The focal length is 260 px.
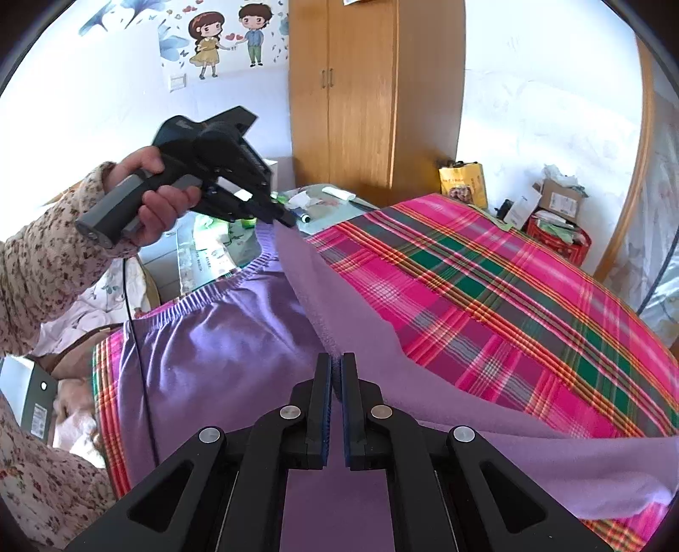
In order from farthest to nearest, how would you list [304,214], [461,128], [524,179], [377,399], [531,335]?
[461,128]
[524,179]
[304,214]
[531,335]
[377,399]

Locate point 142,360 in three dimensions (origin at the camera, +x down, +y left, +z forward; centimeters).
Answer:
(7.5, 21.4, 22.1)

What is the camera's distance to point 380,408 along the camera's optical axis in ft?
0.261

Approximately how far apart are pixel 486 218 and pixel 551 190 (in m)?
0.715

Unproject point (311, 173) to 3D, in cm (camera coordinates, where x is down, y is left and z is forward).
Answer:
(-69.2, 15.7, 141.8)

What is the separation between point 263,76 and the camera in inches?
42.24

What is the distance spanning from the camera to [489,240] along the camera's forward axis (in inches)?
16.13

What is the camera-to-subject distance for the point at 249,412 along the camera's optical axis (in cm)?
18.9

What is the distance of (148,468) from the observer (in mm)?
137

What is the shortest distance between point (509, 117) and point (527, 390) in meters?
1.299

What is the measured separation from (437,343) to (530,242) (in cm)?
36.4

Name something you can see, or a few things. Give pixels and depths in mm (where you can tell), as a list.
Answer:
- garment (221, 340): 242 mm
- plaid cloth (509, 289): 310 mm
- floral sleeve (47, 263)

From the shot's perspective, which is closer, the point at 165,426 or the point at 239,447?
the point at 239,447

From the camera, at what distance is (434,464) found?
2.44 inches

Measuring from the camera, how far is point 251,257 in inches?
22.88

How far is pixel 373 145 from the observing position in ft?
3.187

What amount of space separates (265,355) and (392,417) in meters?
0.176

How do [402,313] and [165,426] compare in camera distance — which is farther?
[402,313]
